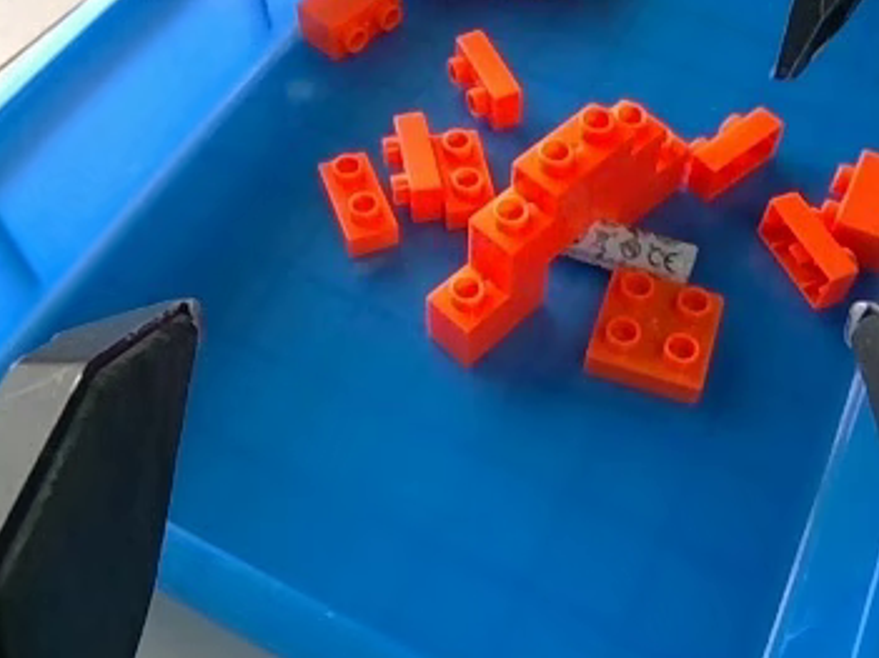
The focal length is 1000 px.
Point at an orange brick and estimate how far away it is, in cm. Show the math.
Location: (657, 326)
Edges: (596, 318), (712, 351)
Apparent span = √((712 - 596)² + (351 - 318)²) = 121 px
Real span ≈ 3.0 cm
Depth = focal length × real span / apparent span = 1000 × 3.0 / 121 = 24.8 cm
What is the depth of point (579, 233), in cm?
26.3
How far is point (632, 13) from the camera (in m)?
0.339
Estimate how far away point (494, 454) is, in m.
0.247
